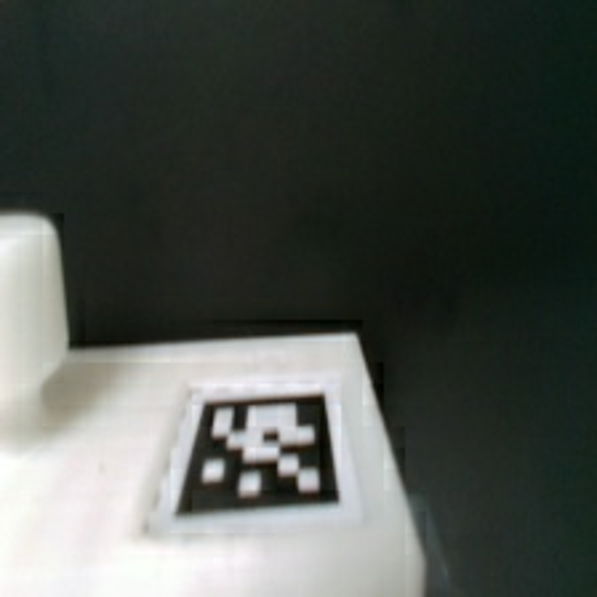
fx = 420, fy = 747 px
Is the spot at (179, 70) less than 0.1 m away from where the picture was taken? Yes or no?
yes
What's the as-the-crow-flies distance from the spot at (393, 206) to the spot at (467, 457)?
That's roughly 0.039 m.
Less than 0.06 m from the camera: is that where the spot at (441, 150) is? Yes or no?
no
